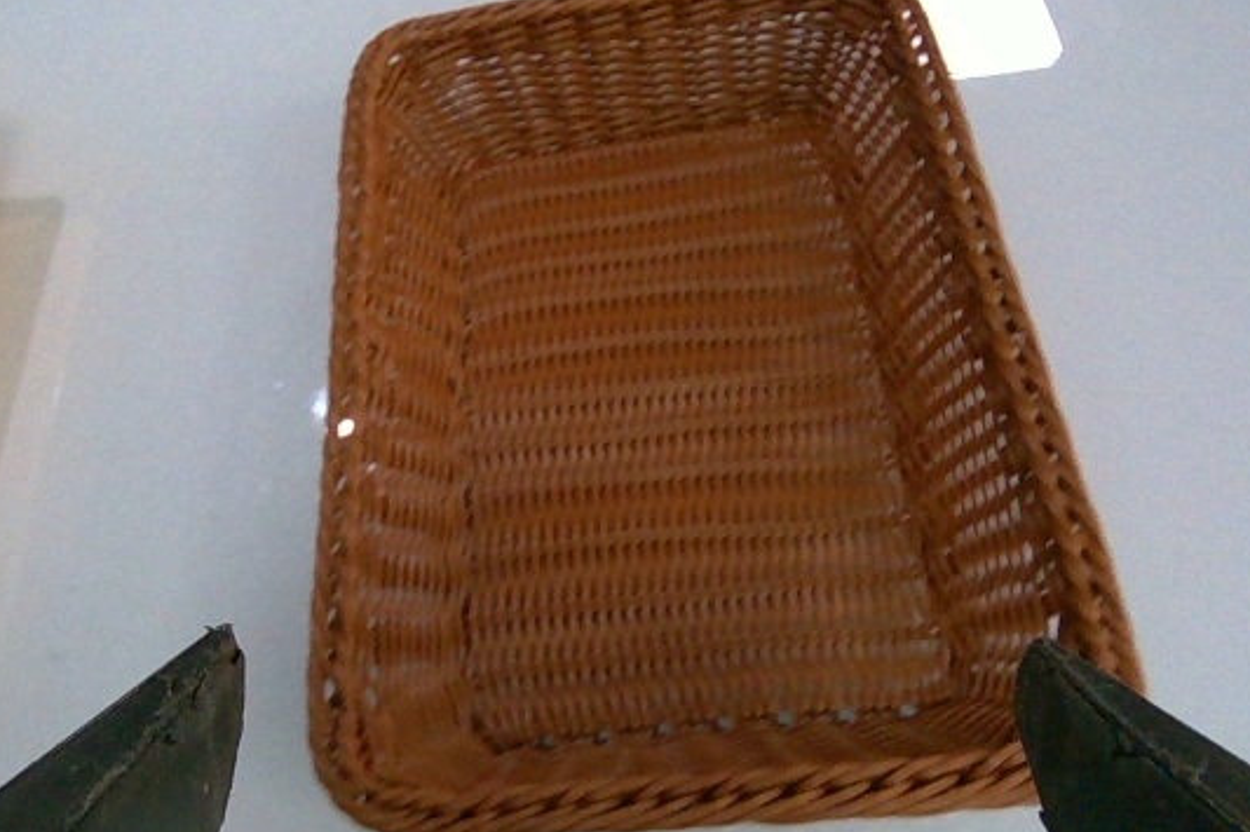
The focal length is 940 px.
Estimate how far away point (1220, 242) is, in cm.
41.1
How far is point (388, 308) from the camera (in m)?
0.365
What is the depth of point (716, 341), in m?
0.398
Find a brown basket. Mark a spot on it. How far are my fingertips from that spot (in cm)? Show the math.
Where the fingertips would meet: pixel (627, 664), depth ≈ 10.0 cm
Brown basket: pixel (707, 523), depth ≈ 35.7 cm
Ahead = object depth − fingertip depth = 35.7 − 10.0 = 25.7 cm
Right of the fingertips ≈ 5.1 cm
Down from the fingertips ≈ 0.4 cm
Straight-line distance = √(ahead² + right² + down²) = √(25.7² + 5.1² + 0.4²) = 26.2 cm
